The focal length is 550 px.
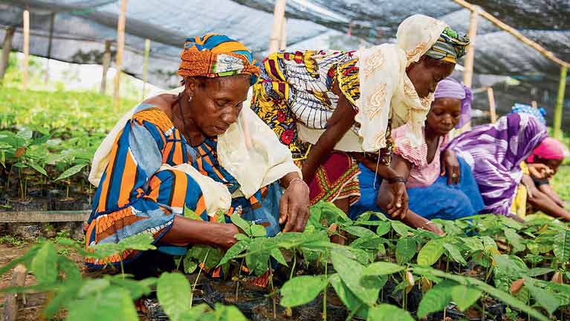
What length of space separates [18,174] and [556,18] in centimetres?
572

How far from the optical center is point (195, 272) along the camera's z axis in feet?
7.25

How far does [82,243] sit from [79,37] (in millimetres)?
7247

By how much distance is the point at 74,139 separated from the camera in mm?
3283

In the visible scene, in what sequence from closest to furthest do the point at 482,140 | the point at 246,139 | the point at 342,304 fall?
the point at 342,304
the point at 246,139
the point at 482,140

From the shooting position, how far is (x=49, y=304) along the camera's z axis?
1.00 meters

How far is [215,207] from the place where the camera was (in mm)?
2180

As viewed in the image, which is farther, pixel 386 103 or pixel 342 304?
pixel 386 103

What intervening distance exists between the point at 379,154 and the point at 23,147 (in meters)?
1.84

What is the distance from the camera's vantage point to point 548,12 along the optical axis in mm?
5949

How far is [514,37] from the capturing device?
7105mm

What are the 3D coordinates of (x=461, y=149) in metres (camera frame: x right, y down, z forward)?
(1.44, -0.09, 4.45)

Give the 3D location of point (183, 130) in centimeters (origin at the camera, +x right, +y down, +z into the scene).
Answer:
(-42, -12, 227)

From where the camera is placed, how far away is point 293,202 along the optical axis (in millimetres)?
2229

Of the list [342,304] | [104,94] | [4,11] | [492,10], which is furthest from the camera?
[104,94]

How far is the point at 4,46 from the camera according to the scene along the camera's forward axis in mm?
9219

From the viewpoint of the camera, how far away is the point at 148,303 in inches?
71.3

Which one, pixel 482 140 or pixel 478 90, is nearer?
pixel 482 140

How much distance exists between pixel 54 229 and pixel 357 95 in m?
1.66

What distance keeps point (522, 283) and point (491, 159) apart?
263cm

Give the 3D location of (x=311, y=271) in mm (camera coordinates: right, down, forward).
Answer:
(116, 494, 2432)

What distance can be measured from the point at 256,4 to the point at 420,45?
406 centimetres

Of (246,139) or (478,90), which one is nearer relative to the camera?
(246,139)
